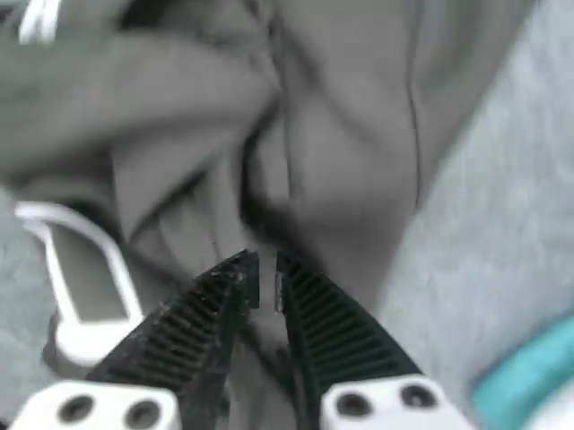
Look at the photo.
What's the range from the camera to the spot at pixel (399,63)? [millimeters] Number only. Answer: 131
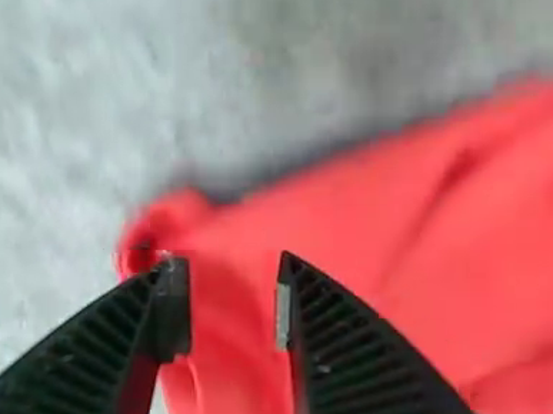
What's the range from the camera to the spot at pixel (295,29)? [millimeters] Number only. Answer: 140
